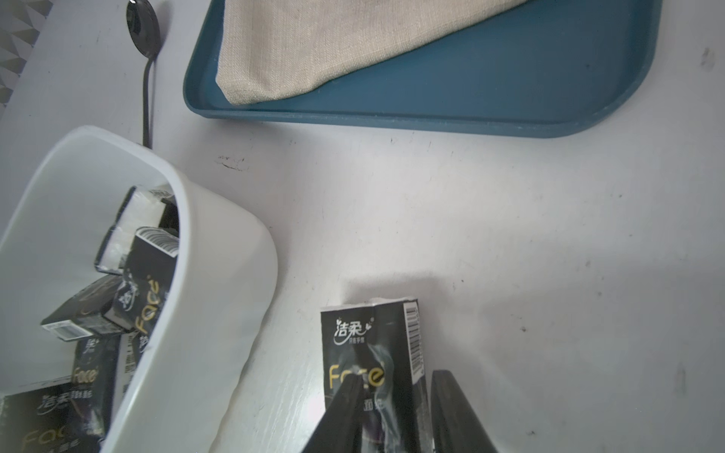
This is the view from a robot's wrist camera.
offset to the blue tray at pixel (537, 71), gripper frame	7.5 cm right; 10.0 cm up; 7.9 cm forward.
shift to point the jaws at the tan cloth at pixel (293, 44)	5.8 cm left; 11.9 cm up.
lateral correction for the small black tissue packet at pixel (87, 316)	Left.
